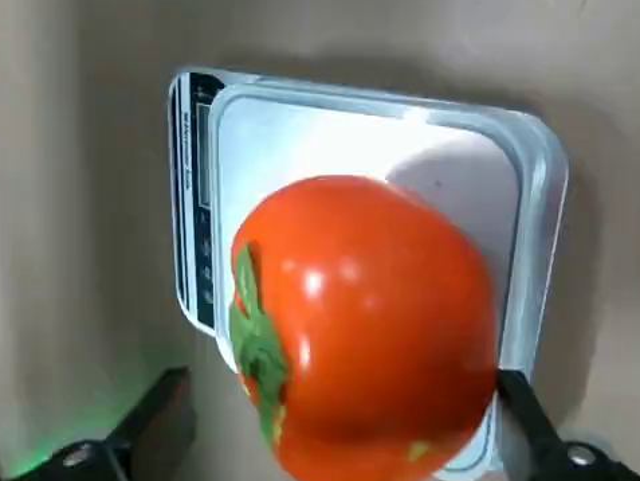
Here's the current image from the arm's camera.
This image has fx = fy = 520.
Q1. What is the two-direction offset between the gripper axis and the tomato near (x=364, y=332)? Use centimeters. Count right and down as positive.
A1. [+0.6, -2.4]

